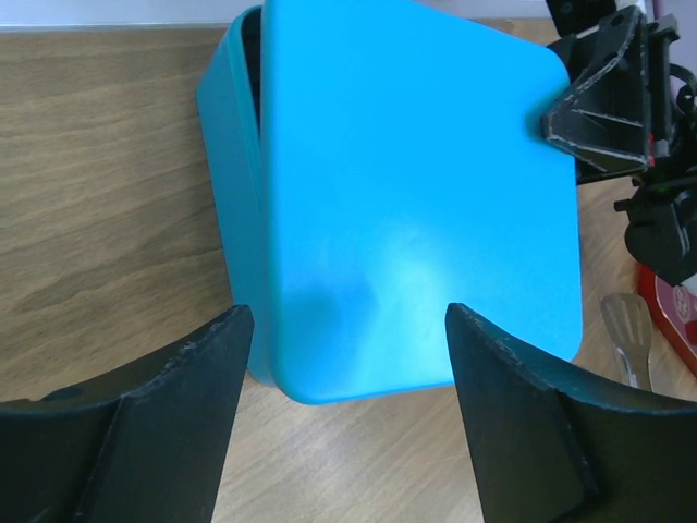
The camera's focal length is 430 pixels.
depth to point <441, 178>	198 mm.
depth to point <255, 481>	215 mm.
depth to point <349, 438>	249 mm.
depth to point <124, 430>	66 mm.
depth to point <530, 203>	224 mm.
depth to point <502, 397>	95 mm.
